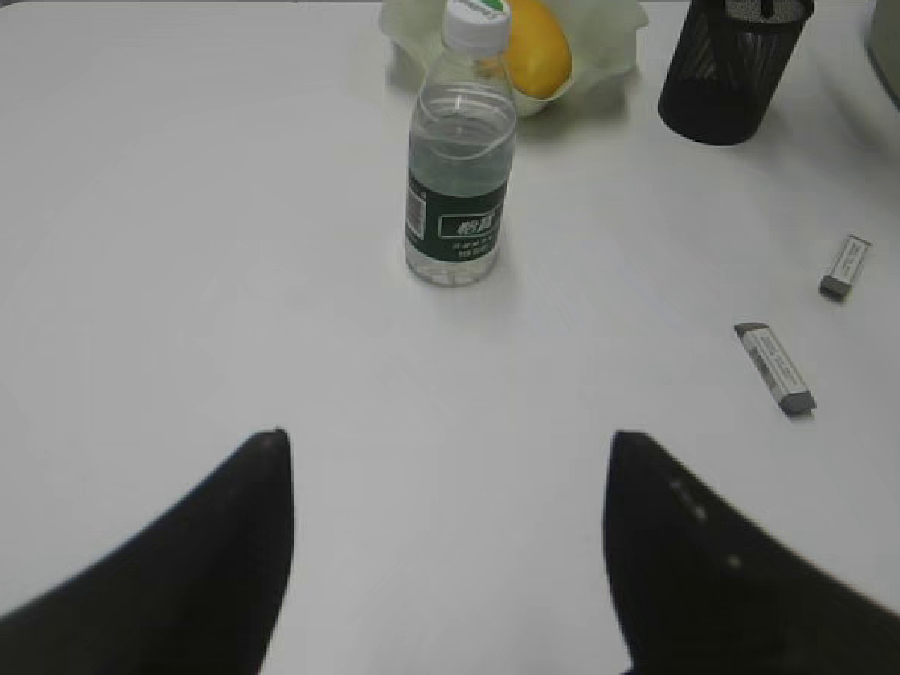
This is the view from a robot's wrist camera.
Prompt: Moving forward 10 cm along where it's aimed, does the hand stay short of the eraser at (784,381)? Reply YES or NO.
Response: YES

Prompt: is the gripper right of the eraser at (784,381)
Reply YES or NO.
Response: NO

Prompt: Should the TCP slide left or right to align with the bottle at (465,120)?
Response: To bring the tool in line with the bottle at (465,120), nudge it right.

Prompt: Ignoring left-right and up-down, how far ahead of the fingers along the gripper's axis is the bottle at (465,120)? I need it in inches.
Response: The axial distance from the jaws to the bottle at (465,120) is 11 in.

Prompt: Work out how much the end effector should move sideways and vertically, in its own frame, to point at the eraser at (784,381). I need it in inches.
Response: The in-plane displacement from the gripper axis to the eraser at (784,381) amounts to 8 in right and 5 in down.

